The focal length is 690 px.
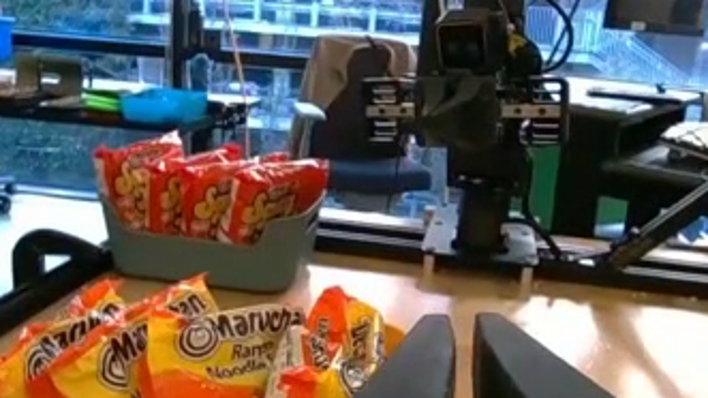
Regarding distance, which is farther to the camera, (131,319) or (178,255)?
(178,255)

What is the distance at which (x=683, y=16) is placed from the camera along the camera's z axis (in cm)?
126.4

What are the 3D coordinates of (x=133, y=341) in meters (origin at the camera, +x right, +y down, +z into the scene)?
(-0.107, 0.069, 0.341)

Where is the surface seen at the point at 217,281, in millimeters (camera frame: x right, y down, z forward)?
(-127, 78, 655)

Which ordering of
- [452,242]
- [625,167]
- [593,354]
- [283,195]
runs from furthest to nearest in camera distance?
1. [625,167]
2. [452,242]
3. [283,195]
4. [593,354]

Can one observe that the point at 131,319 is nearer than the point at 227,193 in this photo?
Yes

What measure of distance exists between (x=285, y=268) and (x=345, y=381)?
360 millimetres

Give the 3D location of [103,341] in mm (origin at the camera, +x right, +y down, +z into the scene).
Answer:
(-116, 66, 327)

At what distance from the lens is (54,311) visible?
59.2 cm

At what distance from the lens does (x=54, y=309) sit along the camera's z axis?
0.598 m

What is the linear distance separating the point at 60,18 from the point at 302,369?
3.609m

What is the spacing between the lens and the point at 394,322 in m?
0.613

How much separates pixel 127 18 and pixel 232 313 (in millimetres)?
3372

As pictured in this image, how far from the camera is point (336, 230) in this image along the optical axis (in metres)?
0.810

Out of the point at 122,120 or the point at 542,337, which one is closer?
the point at 542,337

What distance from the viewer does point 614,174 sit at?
1133 mm

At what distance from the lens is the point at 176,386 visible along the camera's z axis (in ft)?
1.060

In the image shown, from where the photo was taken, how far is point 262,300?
25.35 inches

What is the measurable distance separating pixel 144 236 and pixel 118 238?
27mm

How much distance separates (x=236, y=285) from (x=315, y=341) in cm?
32.4

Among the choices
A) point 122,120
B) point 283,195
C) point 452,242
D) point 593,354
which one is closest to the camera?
point 593,354

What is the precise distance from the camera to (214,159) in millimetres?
674

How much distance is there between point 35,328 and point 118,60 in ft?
11.099
